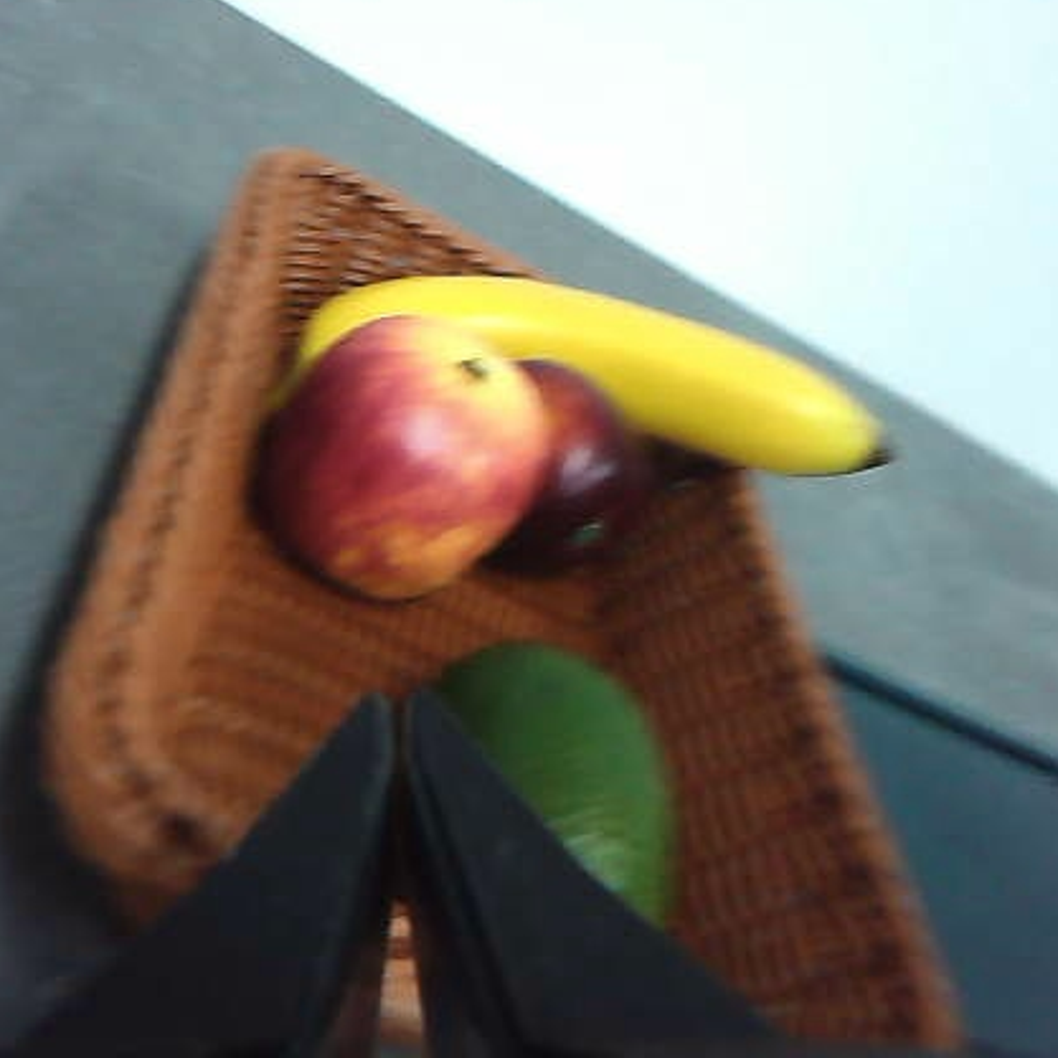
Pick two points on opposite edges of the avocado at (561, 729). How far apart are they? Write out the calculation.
Actual span ~ 5.8 cm
Endpoints: (490, 647), (671, 856)
Span in pixels = sqrt((671 - 490)**2 + (856 - 647)**2) = 276 px
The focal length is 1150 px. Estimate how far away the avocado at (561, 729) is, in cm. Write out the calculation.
Distance from the camera = focal length * actual span / span in pixels = 1150 * 5.8 / 276 = 24.2 cm
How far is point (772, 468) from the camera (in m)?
0.38
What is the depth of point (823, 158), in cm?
73.7
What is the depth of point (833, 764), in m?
0.29
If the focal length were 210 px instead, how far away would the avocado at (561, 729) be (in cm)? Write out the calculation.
Distance from the camera = focal length * actual span / span in pixels = 210 * 5.8 / 276 = 4.4 cm
